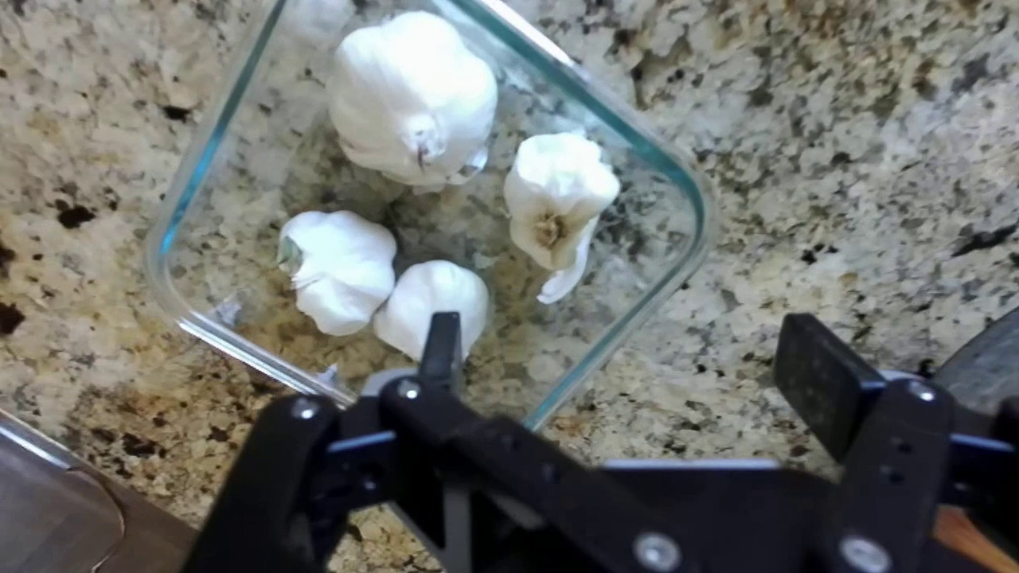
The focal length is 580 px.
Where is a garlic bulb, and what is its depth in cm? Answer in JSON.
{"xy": [411, 86], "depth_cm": 19.9}
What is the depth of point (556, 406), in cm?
31.5
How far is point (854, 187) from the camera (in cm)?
25.7
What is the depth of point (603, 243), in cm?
27.2
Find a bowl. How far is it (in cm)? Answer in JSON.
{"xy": [267, 169], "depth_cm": 26.0}
